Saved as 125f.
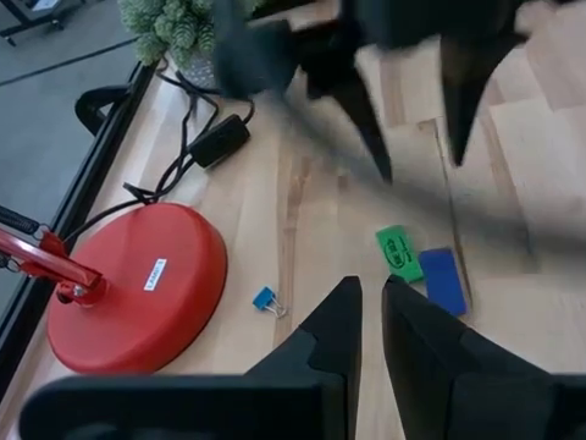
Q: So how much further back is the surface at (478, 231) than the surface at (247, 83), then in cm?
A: 7.0
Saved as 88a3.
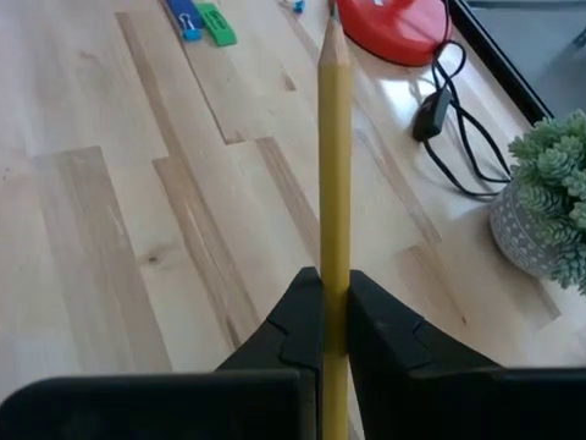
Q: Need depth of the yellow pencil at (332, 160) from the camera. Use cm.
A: 8.9
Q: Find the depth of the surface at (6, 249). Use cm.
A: 23.5
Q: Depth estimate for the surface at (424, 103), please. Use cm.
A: 39.9
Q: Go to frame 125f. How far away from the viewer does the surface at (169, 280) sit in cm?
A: 29.9
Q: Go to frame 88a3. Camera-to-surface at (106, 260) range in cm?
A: 24.8
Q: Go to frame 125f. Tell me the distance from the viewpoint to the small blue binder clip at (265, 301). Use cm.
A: 28.2
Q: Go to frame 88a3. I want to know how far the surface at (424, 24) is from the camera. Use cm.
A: 43.5
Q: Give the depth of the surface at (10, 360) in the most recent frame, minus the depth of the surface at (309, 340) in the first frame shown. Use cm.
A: 14.2
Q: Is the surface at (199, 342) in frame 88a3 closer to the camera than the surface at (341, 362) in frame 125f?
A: nope
